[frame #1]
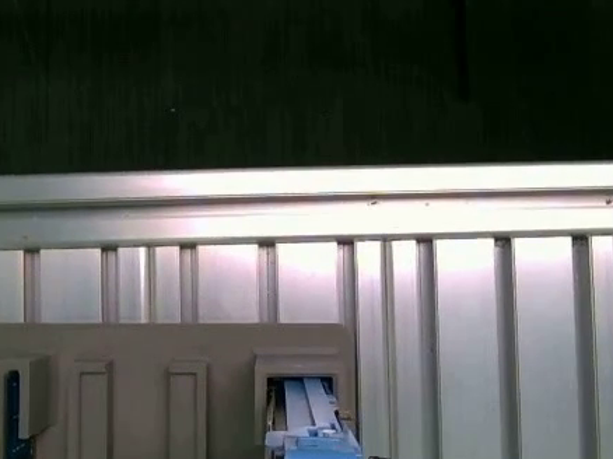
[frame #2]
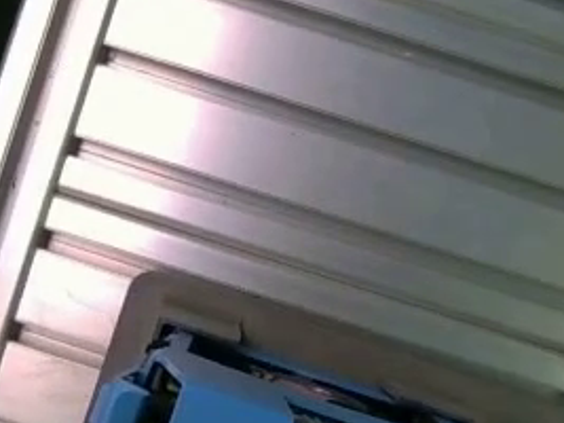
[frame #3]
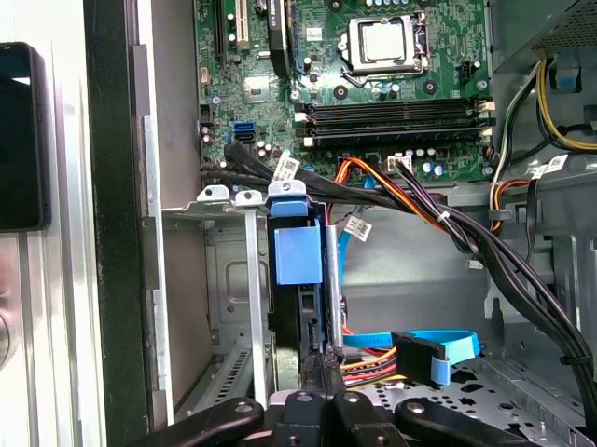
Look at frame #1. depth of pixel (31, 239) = 27cm.
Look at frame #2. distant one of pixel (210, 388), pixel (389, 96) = Pixel (389, 96).
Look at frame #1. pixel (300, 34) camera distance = 114cm.
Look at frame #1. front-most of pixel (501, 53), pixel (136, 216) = Pixel (136, 216).
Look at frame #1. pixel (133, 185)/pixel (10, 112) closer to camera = Pixel (133, 185).
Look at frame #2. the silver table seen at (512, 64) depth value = 35cm.
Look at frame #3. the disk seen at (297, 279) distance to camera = 17cm.
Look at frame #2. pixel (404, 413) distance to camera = 30cm.
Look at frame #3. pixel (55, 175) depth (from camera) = 33cm.
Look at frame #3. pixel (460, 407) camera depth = 23cm.
